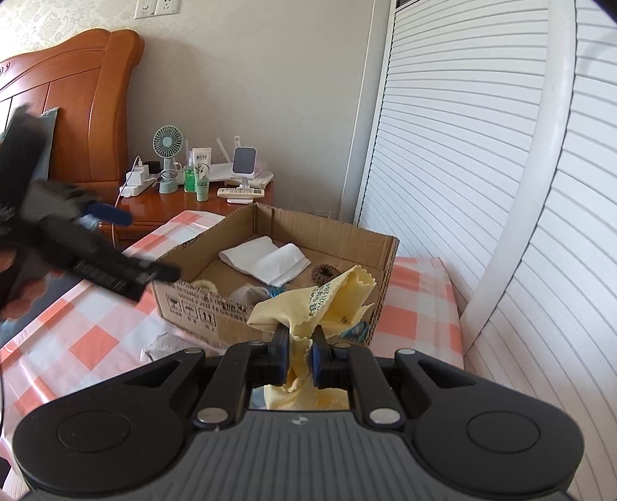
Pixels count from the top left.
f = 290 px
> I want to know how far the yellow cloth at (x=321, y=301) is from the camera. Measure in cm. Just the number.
14.1
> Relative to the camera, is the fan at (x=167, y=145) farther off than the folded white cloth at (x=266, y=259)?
yep
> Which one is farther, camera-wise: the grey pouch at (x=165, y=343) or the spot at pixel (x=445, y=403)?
grey pouch at (x=165, y=343)
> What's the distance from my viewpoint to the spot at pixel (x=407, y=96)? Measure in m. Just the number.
0.701
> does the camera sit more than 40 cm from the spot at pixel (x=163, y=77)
yep
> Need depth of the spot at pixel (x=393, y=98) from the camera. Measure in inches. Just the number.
31.4
